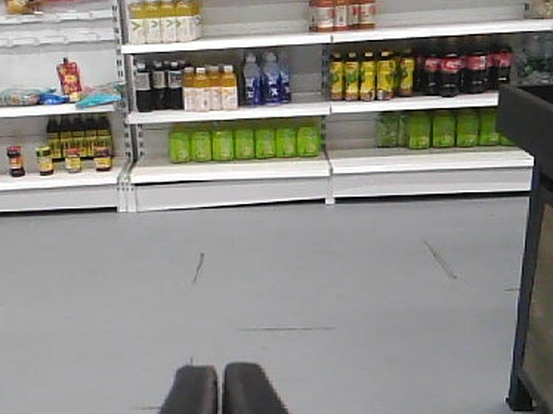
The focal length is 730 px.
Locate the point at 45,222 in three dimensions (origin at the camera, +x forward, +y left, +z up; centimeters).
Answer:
(308.0, 99.6, -6.6)

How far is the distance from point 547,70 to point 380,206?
3.093ft

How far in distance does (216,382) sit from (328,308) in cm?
217.2

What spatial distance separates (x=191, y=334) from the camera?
6.910 ft

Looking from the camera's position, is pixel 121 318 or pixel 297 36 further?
pixel 297 36

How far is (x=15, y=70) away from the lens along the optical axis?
338.9cm

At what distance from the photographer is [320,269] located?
2539 mm

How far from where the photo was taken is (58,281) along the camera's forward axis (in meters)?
2.491

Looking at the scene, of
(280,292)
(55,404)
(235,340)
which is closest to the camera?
(55,404)

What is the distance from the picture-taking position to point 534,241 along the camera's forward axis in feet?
5.252

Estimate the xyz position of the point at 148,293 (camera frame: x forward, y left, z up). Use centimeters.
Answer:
(238.7, 42.5, -28.7)

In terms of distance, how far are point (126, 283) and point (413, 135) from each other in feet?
5.124

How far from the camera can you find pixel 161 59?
128.16 inches

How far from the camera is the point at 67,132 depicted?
3334mm

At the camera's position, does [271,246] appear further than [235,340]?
Yes

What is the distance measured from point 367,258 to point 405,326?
515 mm

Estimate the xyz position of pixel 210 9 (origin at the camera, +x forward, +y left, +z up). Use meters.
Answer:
(3.312, 0.300, 0.885)

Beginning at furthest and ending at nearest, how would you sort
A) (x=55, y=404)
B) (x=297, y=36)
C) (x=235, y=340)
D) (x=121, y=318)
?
(x=297, y=36) → (x=121, y=318) → (x=235, y=340) → (x=55, y=404)

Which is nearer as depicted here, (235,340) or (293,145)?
(235,340)

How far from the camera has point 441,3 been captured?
3.363 m

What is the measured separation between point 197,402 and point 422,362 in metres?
1.926

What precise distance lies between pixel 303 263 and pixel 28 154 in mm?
1585

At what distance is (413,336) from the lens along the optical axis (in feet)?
6.815
